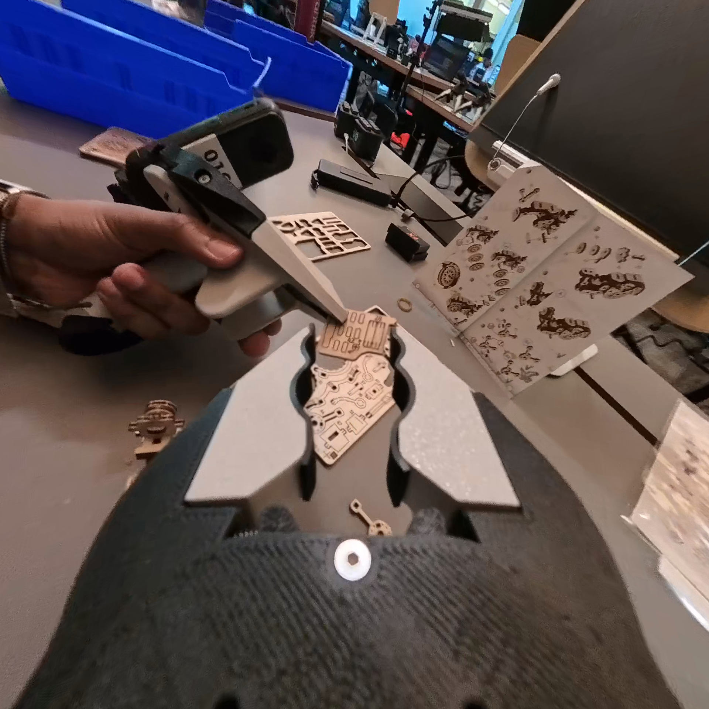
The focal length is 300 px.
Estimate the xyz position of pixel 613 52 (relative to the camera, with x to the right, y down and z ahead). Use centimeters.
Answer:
(24.4, -28.5, 28.0)

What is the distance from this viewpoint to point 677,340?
2.533 meters

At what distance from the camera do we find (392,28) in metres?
2.256

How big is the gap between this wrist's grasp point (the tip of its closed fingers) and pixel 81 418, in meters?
0.169

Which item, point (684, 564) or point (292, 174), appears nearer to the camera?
point (684, 564)

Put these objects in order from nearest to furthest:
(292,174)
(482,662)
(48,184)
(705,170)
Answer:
(482,662), (705,170), (48,184), (292,174)

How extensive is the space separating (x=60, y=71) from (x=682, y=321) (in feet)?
2.230

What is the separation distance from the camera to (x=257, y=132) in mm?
208

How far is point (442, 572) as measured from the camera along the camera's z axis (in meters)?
0.048

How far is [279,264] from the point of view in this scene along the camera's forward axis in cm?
15.2

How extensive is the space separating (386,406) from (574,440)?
20.3cm

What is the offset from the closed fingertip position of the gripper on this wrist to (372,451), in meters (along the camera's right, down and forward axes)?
(0.013, 0.086, 0.067)

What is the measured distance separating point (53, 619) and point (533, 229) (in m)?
0.410

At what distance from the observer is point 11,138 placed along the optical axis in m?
0.313

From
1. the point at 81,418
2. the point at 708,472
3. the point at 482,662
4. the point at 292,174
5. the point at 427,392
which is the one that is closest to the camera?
the point at 482,662

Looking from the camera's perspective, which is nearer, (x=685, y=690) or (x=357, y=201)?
(x=685, y=690)

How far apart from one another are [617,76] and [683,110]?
0.069m

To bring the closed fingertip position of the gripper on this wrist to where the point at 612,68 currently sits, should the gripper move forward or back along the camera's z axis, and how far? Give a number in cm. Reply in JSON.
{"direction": "forward", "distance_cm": 12.6}

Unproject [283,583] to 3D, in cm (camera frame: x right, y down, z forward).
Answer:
(-1.1, 3.6, 4.7)

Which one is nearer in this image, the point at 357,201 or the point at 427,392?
the point at 427,392

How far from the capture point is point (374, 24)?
6.937ft

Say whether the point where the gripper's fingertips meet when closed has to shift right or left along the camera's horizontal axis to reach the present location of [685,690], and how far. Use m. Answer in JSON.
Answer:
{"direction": "right", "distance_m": 0.204}

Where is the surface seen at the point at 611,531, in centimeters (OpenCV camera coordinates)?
(20.8, 14.3, 24.1)

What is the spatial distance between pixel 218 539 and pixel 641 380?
56.0 centimetres

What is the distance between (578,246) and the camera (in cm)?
27.3

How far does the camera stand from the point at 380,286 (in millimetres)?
361

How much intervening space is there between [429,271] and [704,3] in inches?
11.87
